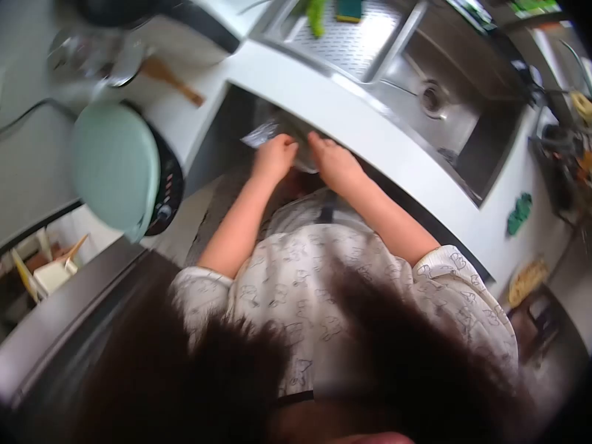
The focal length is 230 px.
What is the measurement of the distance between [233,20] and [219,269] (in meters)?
0.475

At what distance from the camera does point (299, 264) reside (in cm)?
28.4

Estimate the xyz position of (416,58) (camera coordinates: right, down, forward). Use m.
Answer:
(0.381, -0.480, 0.485)

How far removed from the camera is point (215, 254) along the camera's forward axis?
0.347m

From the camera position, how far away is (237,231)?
366mm

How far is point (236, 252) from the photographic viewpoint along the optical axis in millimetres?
363

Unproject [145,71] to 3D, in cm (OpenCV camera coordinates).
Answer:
(-33.9, -34.6, 35.2)

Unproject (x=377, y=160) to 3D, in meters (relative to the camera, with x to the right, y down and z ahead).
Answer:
(0.167, -0.124, 0.434)

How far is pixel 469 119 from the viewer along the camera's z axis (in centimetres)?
54.5

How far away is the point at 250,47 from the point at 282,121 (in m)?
0.185

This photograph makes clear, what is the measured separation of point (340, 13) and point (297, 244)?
54.4 cm

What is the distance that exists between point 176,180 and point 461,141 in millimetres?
834

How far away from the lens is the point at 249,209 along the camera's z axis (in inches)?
14.74

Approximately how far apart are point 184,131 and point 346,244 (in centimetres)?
38.6

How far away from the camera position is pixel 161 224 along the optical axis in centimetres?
45.7

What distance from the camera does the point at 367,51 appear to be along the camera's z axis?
0.416 metres

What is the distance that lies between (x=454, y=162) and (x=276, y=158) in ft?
1.767

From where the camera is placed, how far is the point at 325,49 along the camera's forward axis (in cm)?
42.4
